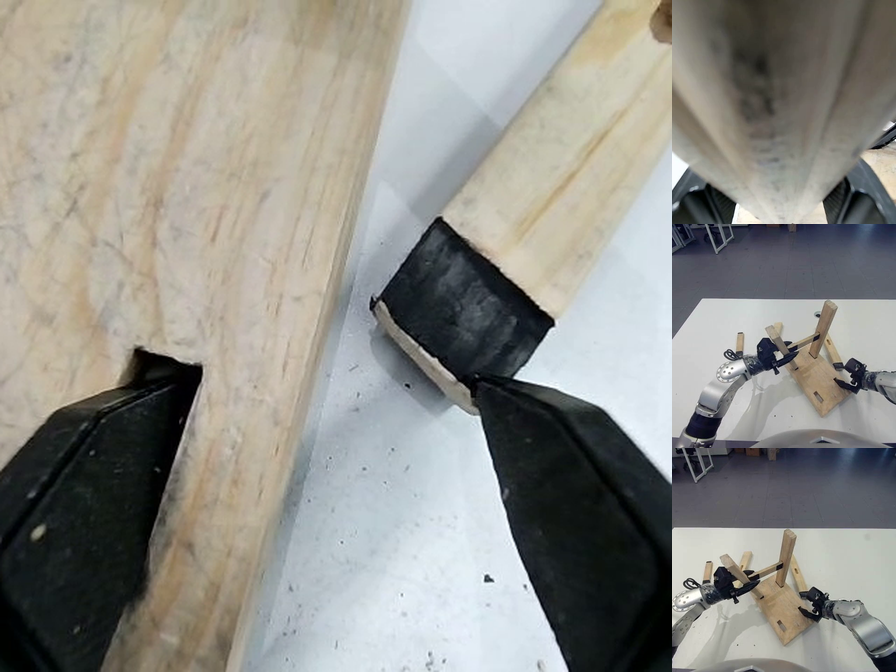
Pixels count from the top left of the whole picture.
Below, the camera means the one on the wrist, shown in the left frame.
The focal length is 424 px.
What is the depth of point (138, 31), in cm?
10.5
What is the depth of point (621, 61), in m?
0.104
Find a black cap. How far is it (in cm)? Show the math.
Location: (471, 315)
Edges: (405, 262), (525, 362)
Size in the image = sqrt((525 - 405)**2 + (362 - 262)**2) = 156 px
Real size ~ 3.5 cm
Distance from the camera = focal length * real size / size in the image = 424 * 3.5 / 156 = 9.5 cm
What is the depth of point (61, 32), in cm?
10.6
